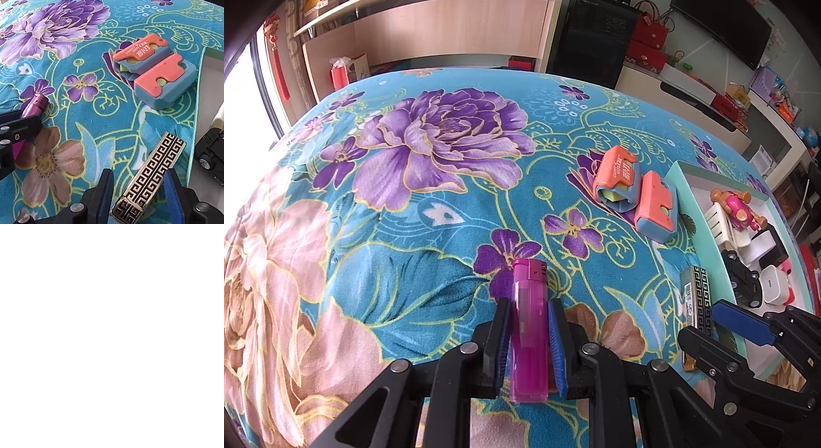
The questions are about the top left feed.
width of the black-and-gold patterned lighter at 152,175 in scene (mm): 19
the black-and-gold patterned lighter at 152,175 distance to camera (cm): 12.9
